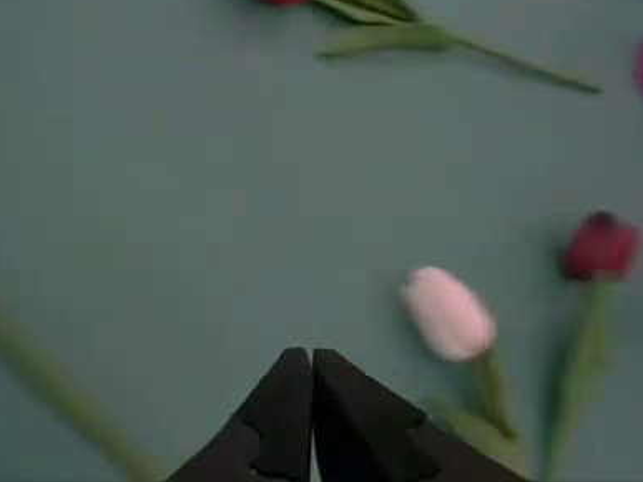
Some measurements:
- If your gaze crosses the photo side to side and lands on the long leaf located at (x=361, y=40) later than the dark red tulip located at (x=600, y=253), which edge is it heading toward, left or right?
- Left.
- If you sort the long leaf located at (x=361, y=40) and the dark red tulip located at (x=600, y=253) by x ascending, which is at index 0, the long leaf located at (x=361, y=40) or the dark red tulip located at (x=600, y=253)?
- The long leaf.
